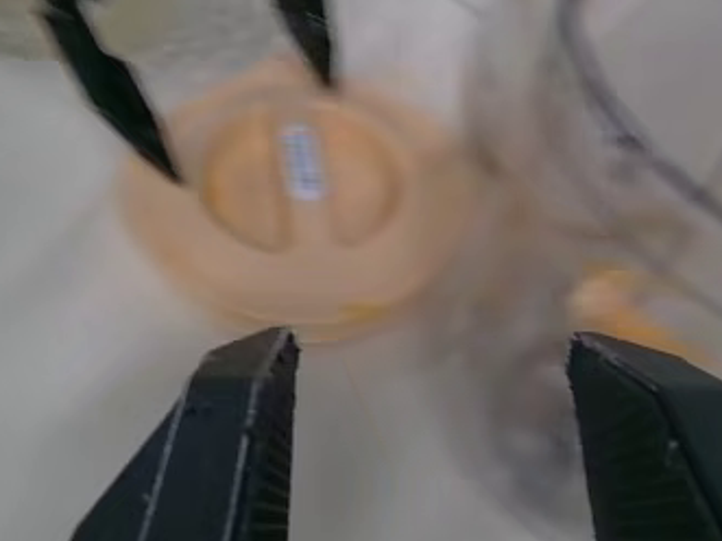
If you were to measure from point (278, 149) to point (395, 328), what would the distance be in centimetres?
9.4

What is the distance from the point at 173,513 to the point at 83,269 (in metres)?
0.278

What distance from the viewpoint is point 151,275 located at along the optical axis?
0.324 metres

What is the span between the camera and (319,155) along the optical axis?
362 mm

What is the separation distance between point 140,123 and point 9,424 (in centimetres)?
11.1

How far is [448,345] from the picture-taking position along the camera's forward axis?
1.067 feet

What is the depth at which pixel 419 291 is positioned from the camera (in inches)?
13.09

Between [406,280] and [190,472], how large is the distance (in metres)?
0.265

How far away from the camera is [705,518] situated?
63 mm

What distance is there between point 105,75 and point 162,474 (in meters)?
0.226

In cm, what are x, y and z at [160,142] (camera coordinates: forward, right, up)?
(29.7, -6.9, 4.4)

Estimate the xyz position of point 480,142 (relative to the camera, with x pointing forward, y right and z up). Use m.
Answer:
(0.365, 0.050, 0.053)

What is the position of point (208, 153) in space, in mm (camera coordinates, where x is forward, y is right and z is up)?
(356, -63, 48)

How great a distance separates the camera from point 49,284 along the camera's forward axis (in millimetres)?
319

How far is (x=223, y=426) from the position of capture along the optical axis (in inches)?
2.78

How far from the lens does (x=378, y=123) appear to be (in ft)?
1.251

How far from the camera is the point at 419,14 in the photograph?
451 millimetres
